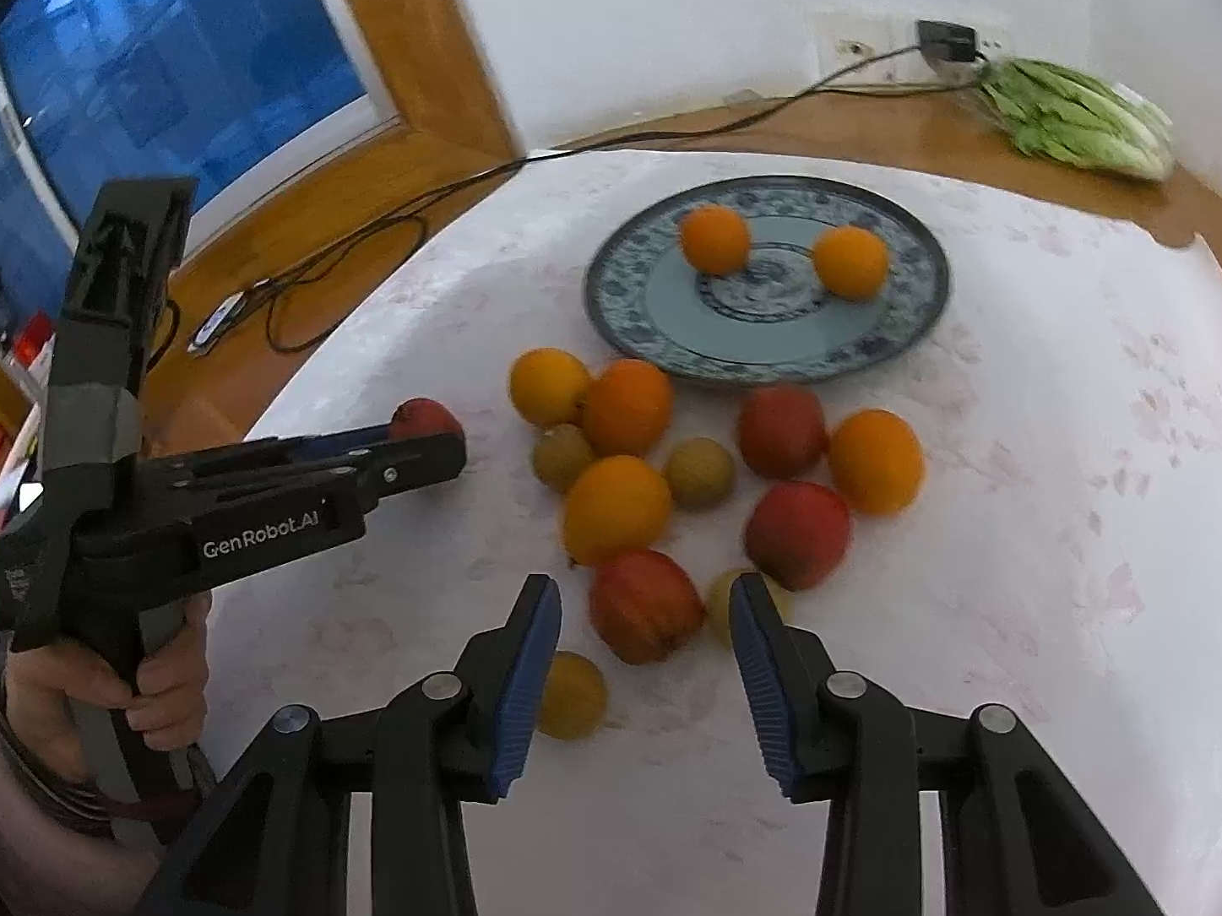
The width of the red apple is three centimetres.
Of the red apple and the plate, the one sitting further away is the plate.
As the crow flies, the small yellow fruit at x=572, y=694 to the red apple at x=644, y=605 is three centimetres.
